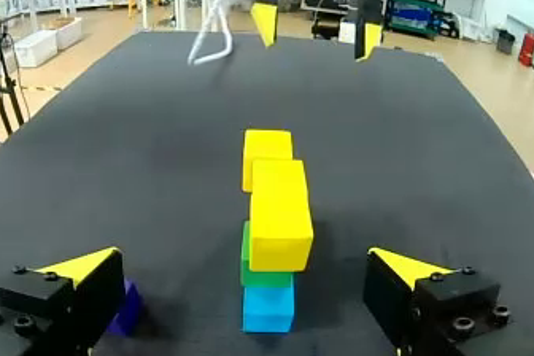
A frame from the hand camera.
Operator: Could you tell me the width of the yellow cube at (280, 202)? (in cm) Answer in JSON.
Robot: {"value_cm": 2.9}
